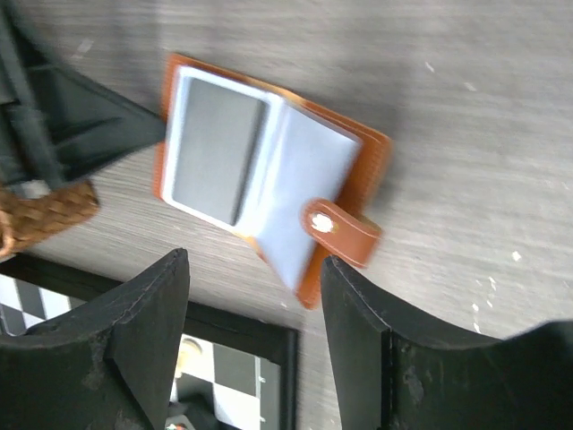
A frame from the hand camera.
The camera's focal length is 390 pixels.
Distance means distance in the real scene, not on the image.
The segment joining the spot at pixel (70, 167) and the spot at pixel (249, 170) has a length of 106 mm.
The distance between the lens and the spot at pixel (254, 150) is 244 mm.
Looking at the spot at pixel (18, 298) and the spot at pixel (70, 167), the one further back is the spot at pixel (18, 298).
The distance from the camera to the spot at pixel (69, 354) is 54 mm.
